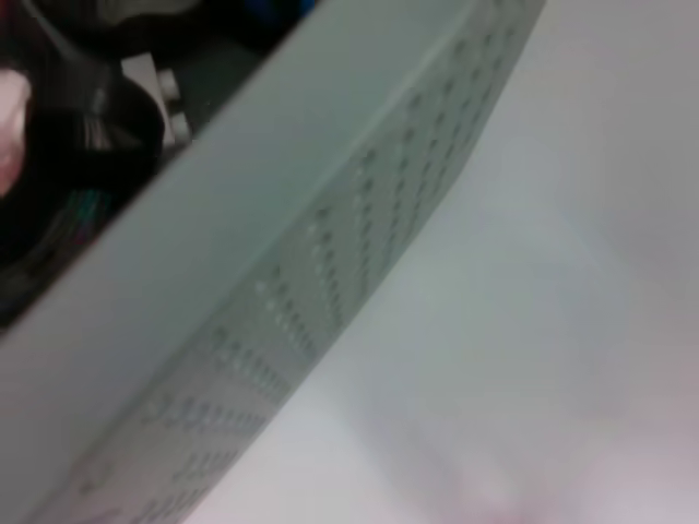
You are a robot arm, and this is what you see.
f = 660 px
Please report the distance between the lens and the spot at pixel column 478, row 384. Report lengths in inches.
The spot at pixel column 478, row 384 sits about 8.1 inches away.
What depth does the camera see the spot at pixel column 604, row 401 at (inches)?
8.0 inches from the camera.
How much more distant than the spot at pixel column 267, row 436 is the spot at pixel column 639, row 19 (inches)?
1.3 inches farther.
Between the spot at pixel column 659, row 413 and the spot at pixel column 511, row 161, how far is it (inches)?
approx 3.6 inches
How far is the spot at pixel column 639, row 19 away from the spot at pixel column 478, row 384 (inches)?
Looks like 5.5 inches.
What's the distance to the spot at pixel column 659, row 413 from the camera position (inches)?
The depth is 7.9 inches.
